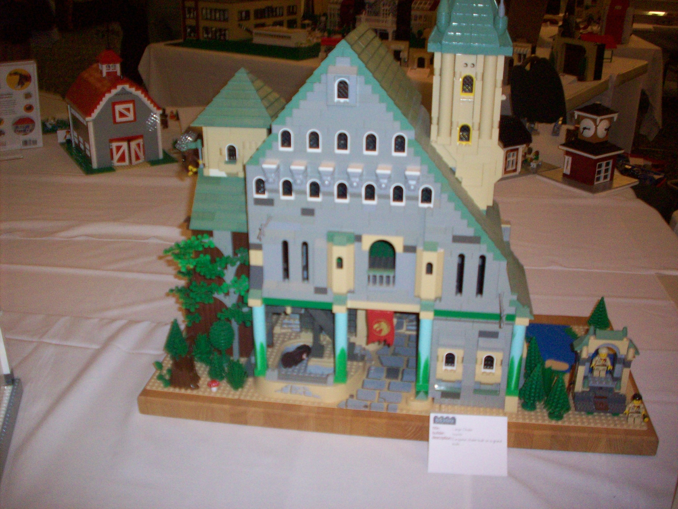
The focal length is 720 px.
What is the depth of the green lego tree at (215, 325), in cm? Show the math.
Edges: (202, 233), (195, 388)
Real size ~ 20.2 cm
Size in pixels = sqrt((202 - 195)**2 + (388 - 233)**2) = 155 px
Depth = focal length * real size / size in pixels = 720 * 20.2 / 155 = 93.8 cm
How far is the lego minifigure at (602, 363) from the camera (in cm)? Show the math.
Edges: (602, 347), (602, 377)
Real size ~ 3.8 cm
Size in pixels = 377 - 347 = 30 px
Depth = focal length * real size / size in pixels = 720 * 3.8 / 30 = 91.2 cm
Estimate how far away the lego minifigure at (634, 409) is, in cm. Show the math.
Edges: (634, 393), (644, 422)
Real size ~ 3.7 cm
Size in pixels = sqrt((644 - 634)**2 + (422 - 393)**2) = 31 px
Depth = focal length * real size / size in pixels = 720 * 3.7 / 31 = 85.9 cm
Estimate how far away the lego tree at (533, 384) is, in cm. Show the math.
Edges: (543, 366), (522, 407)
Real size ~ 5.7 cm
Size in pixels = sqrt((543 - 522)**2 + (407 - 366)**2) = 46 px
Depth = focal length * real size / size in pixels = 720 * 5.7 / 46 = 89.2 cm
